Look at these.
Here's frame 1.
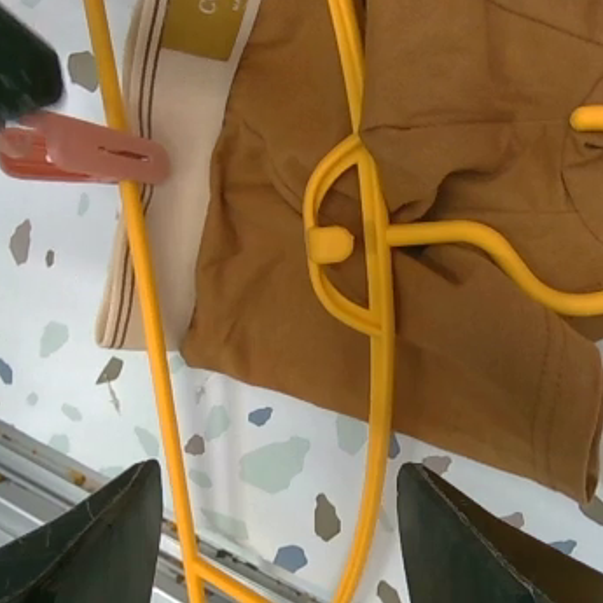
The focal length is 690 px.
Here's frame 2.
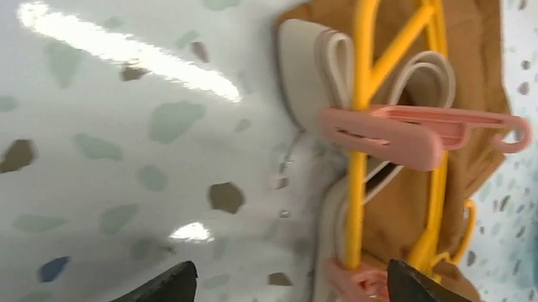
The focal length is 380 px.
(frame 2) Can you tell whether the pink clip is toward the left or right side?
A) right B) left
A
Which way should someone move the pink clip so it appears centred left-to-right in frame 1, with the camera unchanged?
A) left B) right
B
